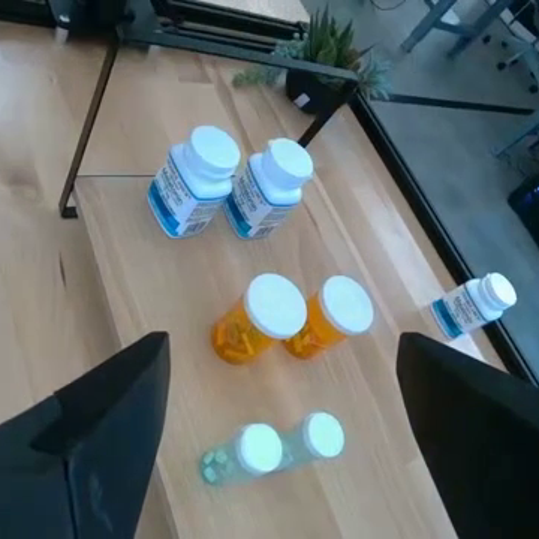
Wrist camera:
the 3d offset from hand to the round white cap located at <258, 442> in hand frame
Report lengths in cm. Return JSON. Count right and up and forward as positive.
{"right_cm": -0.5, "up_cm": -12.8, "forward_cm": 12.0}
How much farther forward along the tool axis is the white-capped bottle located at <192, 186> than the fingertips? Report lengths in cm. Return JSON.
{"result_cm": 25.0}
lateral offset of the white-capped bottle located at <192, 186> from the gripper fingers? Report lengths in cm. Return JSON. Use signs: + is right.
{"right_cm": -5.1}
